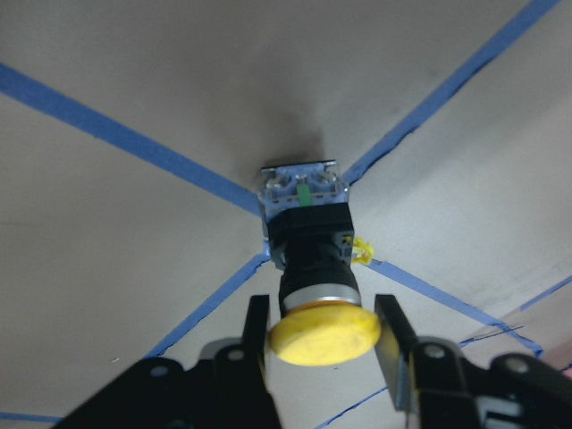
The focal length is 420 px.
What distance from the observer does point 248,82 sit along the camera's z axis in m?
0.152

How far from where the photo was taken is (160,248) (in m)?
0.201

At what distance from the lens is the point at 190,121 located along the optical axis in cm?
15.8

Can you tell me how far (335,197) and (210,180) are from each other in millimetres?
56

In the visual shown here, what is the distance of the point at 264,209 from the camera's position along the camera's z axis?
0.163 meters

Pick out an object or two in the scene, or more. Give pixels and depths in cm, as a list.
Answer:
- button (314, 241): 14.8 cm

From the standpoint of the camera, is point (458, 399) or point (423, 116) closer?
point (458, 399)

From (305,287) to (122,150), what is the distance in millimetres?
88

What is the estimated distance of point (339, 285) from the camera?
133 millimetres

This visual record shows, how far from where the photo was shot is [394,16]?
0.147 metres

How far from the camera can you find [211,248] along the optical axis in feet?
0.687

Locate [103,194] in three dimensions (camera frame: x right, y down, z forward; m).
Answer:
(-0.078, -0.008, 0.172)

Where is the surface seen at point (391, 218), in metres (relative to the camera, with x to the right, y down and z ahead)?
(0.053, 0.003, 0.225)

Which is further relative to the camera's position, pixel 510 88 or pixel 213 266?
pixel 213 266

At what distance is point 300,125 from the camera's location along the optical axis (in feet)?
0.559

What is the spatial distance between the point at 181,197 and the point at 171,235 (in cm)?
2.5

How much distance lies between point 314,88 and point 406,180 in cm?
7.4

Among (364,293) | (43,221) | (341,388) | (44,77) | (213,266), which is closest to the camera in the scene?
(44,77)
